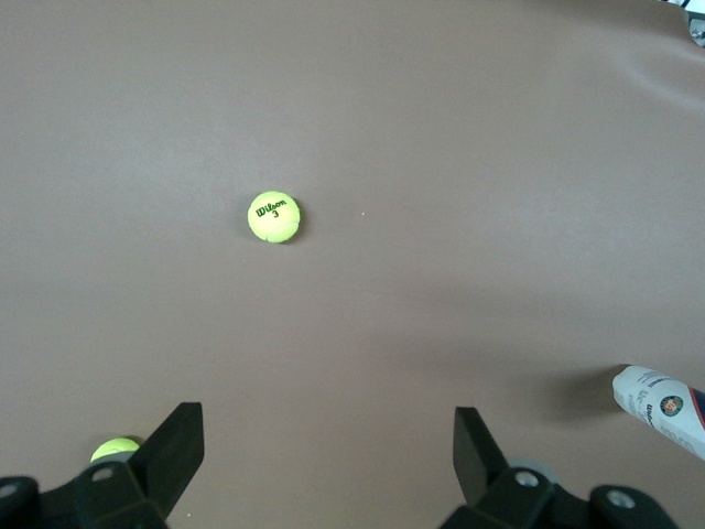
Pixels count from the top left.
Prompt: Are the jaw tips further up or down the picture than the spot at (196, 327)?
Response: Down

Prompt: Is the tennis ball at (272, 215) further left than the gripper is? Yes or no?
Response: Yes

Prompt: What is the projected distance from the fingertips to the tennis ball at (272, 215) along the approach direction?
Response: 39.7 centimeters

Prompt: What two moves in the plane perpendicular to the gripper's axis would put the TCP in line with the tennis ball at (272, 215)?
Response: 9.8 centimeters to the left; 9.7 centimeters up

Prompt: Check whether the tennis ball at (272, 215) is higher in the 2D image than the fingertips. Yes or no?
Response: Yes

